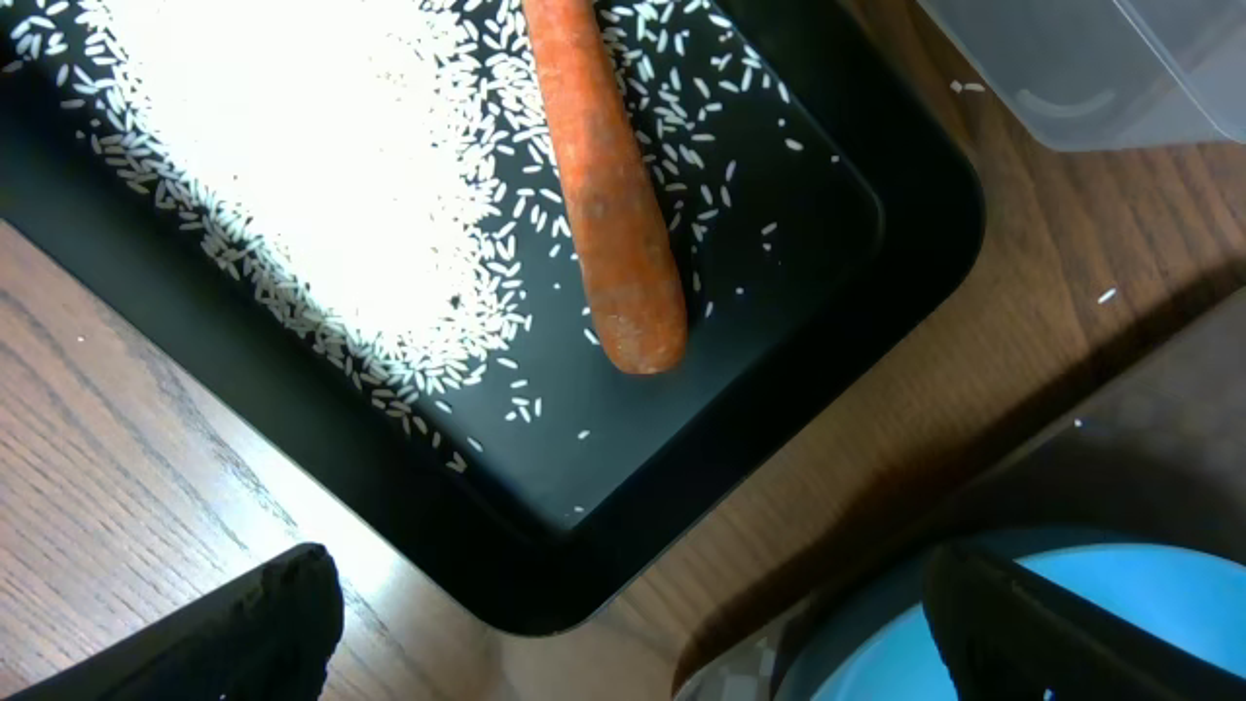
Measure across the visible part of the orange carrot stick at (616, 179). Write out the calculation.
Actual span ≈ 2.5 cm
Edge pixels: (562, 193), (647, 172)
Apparent span = √((647 − 562)² + (193 − 172)²) = 88 px
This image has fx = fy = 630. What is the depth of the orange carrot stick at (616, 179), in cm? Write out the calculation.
Distance from the camera = focal length × actual span / apparent span = 630 × 2.5 / 88 = 17.9 cm
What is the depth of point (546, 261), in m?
0.20
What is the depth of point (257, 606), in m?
0.08
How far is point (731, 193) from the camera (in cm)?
20.1
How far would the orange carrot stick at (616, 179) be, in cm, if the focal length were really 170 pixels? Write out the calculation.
Distance from the camera = focal length × actual span / apparent span = 170 × 2.5 / 88 = 4.8 cm
